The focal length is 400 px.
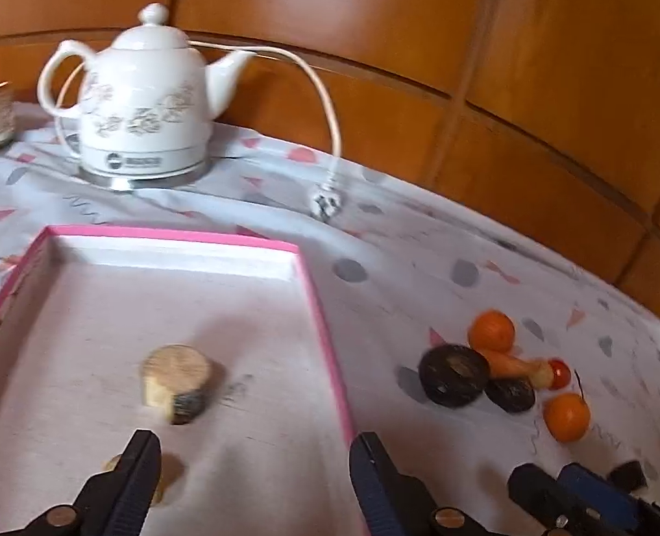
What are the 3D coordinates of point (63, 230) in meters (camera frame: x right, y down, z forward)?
(-0.184, -0.033, 0.235)

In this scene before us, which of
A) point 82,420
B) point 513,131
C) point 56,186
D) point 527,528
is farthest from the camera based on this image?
point 513,131

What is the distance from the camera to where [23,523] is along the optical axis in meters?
0.100

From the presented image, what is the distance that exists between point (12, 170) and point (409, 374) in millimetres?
462

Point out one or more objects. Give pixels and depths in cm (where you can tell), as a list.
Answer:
- small round brown fruit (156, 496)
- pink-rimmed tray (318, 329): 23.6 cm
- white teapot (144, 107): 32.6 cm

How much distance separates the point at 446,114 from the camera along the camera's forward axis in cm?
48.2

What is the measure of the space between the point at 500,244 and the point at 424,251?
0.188m

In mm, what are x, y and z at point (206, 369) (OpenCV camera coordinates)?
(-57, 47, 175)

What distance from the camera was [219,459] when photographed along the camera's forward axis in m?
0.163

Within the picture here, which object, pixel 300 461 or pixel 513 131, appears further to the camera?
pixel 513 131

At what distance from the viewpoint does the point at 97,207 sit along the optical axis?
0.305 m

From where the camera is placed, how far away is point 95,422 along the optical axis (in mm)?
155

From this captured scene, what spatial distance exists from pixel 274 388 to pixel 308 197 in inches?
10.89

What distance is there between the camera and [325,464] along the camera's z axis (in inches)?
7.02

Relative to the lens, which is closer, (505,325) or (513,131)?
(505,325)

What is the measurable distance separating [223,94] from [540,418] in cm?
42.5

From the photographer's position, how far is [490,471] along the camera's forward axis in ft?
0.691

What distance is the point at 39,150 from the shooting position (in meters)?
0.401
